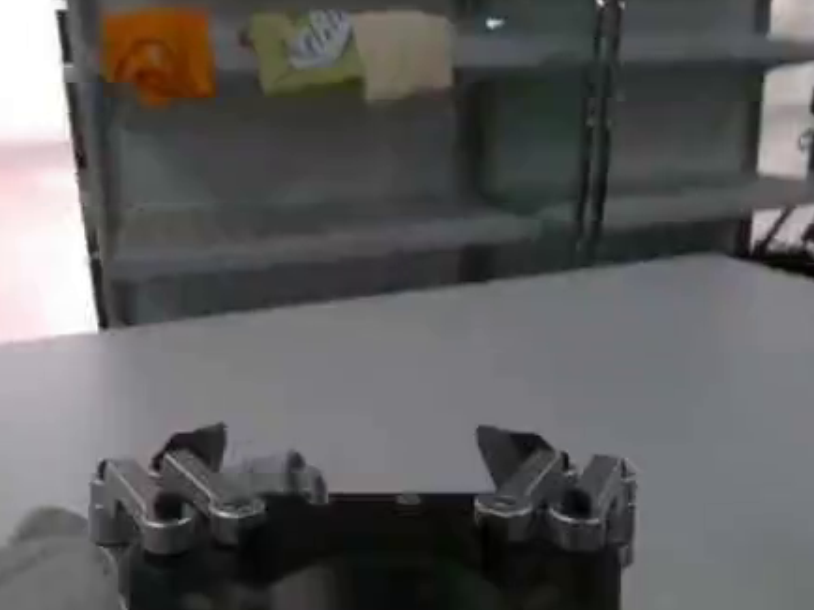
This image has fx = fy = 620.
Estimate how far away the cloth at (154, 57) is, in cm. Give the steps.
Physical span ≈ 18.6 cm
Endpoints: (101, 61), (212, 54)
Span in the image = √((212 − 101)² + (61 − 54)²) = 111 px
Depth = focal length × physical span / span in the image = 620 × 18.6 / 111 = 103.9 cm
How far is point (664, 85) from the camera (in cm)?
177.4
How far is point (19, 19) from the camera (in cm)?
149.2
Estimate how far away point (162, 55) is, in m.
1.04
